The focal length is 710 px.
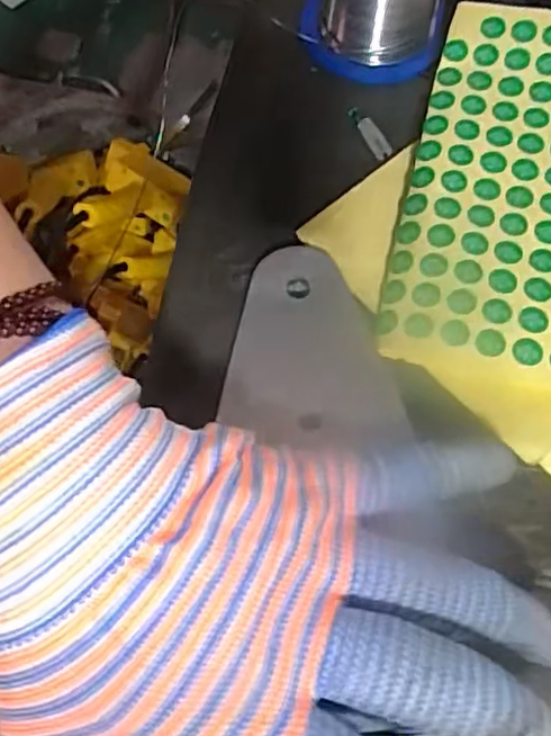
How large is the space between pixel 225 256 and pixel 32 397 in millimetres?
128

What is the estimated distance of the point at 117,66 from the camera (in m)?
1.396

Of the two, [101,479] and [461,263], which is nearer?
[101,479]

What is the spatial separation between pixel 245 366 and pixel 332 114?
0.126m

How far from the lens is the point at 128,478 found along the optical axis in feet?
0.572

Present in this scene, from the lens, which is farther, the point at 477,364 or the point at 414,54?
the point at 414,54

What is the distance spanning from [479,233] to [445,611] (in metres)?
0.134

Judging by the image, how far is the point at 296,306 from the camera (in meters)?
0.256

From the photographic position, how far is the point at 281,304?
0.844 ft

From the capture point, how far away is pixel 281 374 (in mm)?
247

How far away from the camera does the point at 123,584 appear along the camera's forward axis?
16.5cm

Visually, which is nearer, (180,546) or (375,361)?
(180,546)

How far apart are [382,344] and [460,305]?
3.0 cm

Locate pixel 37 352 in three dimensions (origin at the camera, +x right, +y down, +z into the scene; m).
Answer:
(-0.058, -0.004, 0.169)

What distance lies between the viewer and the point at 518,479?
24.7 centimetres

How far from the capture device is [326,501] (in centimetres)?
19.4

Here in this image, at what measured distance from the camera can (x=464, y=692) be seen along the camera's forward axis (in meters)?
0.171

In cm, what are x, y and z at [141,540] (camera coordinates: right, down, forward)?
(-3.2, 4.1, 16.9)

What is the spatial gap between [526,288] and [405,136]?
86 mm

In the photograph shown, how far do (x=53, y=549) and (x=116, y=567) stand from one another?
1.5 cm

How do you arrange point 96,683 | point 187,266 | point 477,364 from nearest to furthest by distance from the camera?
point 96,683
point 477,364
point 187,266

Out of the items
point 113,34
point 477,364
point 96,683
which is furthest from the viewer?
point 113,34

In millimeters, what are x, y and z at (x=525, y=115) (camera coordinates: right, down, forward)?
(97, -98, 274)
